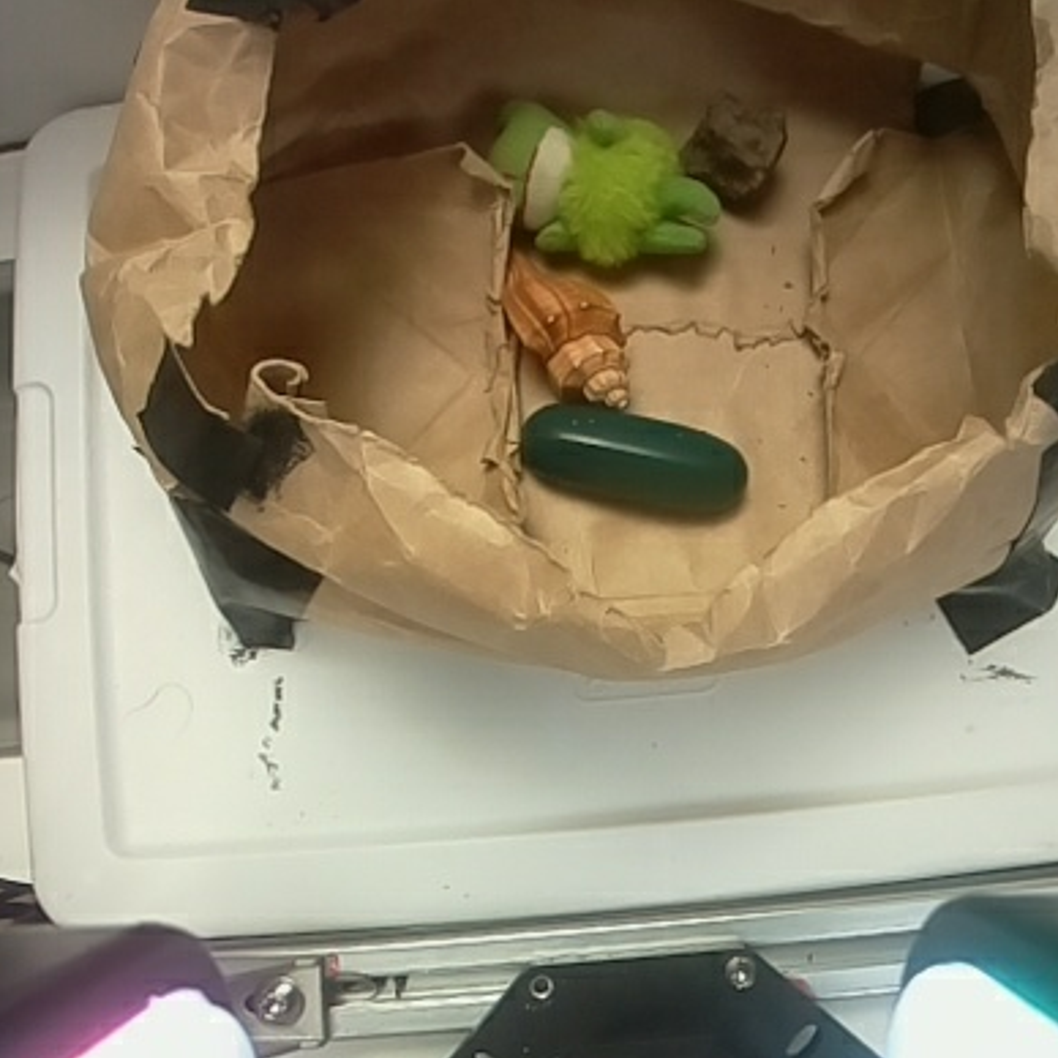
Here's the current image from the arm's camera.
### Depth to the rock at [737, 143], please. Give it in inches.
10.9

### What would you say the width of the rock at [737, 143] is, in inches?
1.1

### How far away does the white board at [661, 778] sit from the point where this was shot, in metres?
0.285

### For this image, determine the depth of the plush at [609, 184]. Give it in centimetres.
27.5

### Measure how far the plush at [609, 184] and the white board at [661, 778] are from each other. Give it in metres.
0.187

